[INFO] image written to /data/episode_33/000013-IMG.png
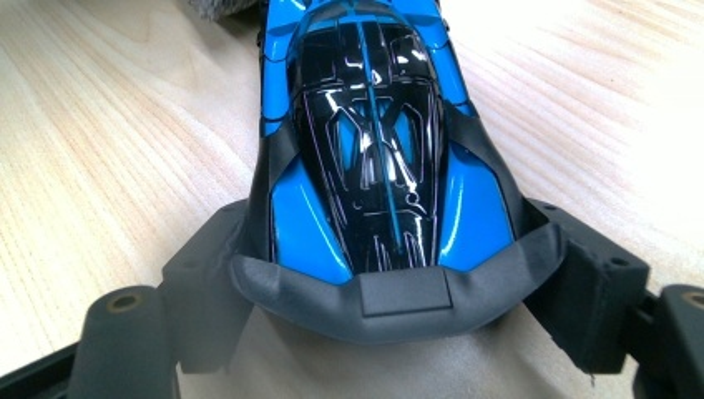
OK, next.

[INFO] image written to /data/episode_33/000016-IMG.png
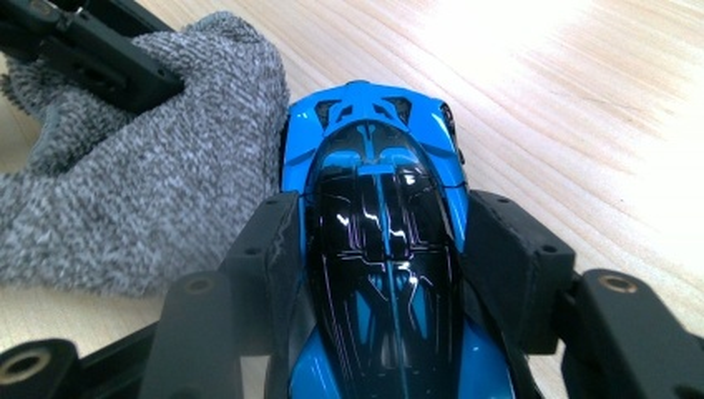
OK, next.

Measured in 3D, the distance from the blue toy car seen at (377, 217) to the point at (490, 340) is 3.7cm.
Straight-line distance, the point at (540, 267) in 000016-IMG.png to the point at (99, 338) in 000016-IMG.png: 13.3cm.
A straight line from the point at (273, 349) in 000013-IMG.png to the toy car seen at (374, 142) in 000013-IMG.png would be 6.0cm long.
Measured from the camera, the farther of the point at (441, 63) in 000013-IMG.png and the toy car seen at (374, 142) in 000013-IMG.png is the point at (441, 63) in 000013-IMG.png.
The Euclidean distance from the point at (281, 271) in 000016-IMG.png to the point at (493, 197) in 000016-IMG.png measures 5.3cm.
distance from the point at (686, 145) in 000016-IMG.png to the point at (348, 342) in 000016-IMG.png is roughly 17.5cm
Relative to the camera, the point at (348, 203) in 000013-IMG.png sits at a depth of 8.3cm.
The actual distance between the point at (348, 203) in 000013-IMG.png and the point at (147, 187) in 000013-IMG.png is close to 7.7cm.
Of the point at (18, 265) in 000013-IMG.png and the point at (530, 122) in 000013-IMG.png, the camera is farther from the point at (530, 122) in 000013-IMG.png.
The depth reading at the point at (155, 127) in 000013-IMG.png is 13.4cm.
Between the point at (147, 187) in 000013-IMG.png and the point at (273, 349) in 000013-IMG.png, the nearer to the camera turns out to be the point at (273, 349) in 000013-IMG.png.
